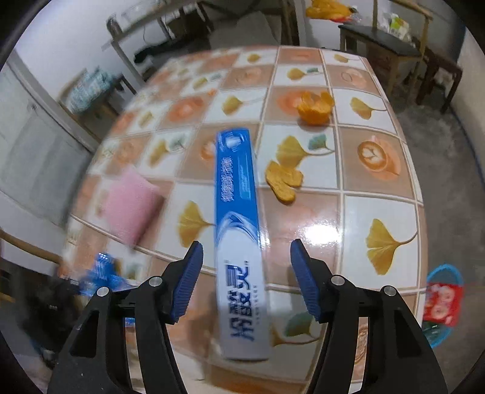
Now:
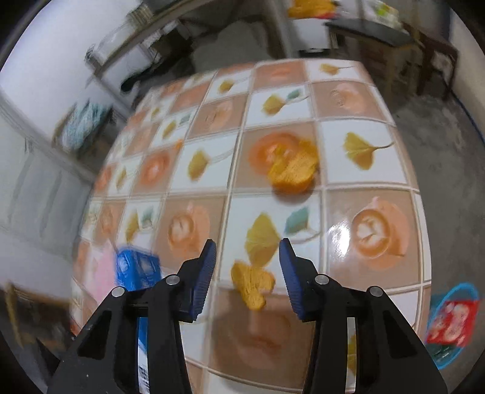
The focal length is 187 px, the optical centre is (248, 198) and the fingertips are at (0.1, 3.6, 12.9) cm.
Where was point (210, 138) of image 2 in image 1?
[244, 89]
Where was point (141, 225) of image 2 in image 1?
[170, 149]
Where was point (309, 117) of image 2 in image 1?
[325, 85]
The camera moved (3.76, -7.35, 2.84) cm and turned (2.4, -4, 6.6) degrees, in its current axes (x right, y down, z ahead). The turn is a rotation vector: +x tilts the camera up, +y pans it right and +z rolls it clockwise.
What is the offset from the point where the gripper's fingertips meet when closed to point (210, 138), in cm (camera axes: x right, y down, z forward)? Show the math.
Match in image 1: (244, 89)
Lens distortion: too large to triangulate
Depth ≈ 21.6 cm
Right of the camera ≈ -4.6 cm
Down from the camera ≈ -7.3 cm
From the fingertips = (right, down, depth) - fingertips = (-4.6, -7.3, 21.6) - (0.1, 3.6, 12.9) = (-4.7, -10.9, 8.7) cm
Between the fingers? no
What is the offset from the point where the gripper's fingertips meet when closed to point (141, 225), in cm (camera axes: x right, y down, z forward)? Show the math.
Match in image 1: (170, 149)
Lens distortion: too large to triangulate
Depth ≈ 19.2 cm
Right of the camera ≈ -12.5 cm
Down from the camera ≈ 3.1 cm
From the fingertips = (right, down, depth) - fingertips = (-12.5, 3.1, 19.2) - (0.1, 3.6, 12.9) = (-12.6, -0.5, 6.3) cm
Between the fingers? no
